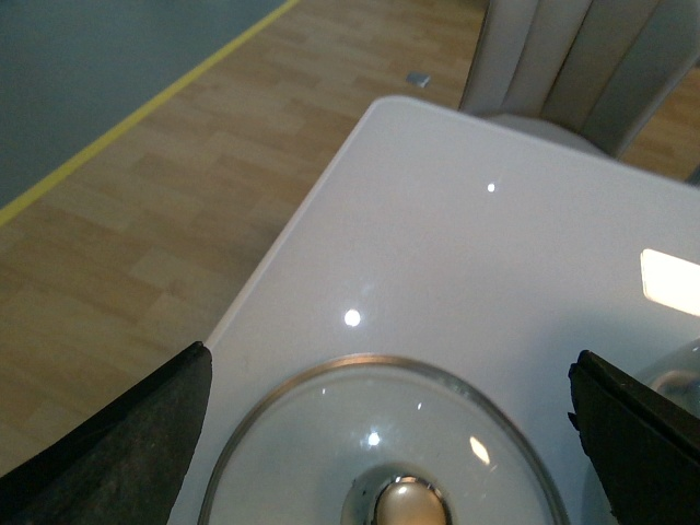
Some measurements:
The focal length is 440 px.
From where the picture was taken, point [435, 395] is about 0.341 metres away.
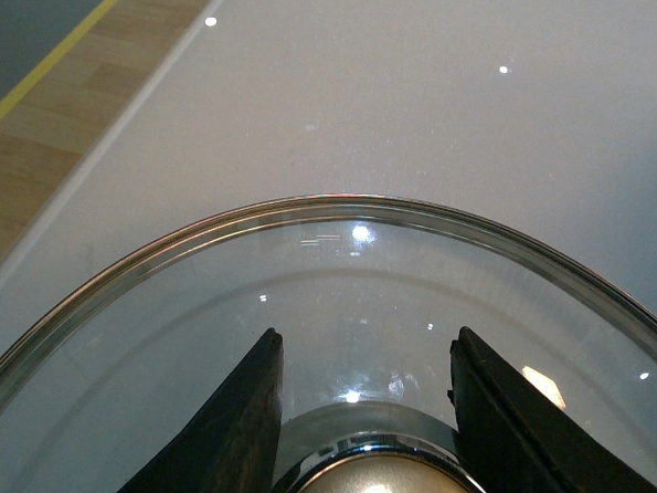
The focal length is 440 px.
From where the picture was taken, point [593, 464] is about 0.062 metres away.
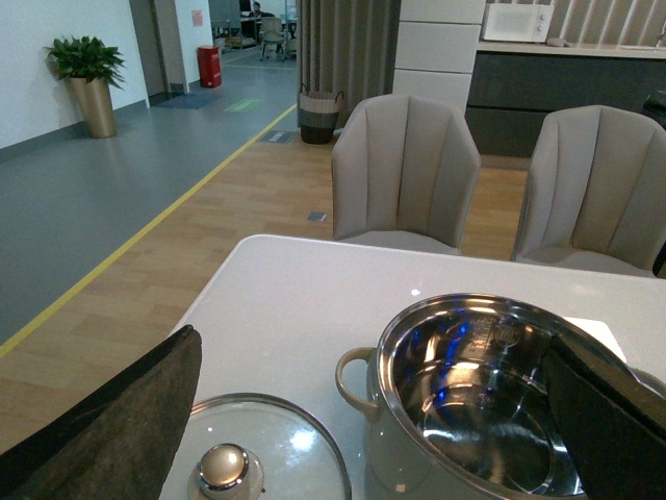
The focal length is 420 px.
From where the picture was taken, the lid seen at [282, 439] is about 0.466 metres away.
